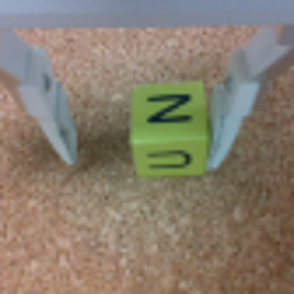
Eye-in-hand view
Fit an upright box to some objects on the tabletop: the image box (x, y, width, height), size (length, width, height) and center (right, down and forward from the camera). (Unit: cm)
1. green letter cube: [130, 80, 80, 95]; [3.7, 3.6, 3.4]; [1.1, -0.8, 18.7] cm

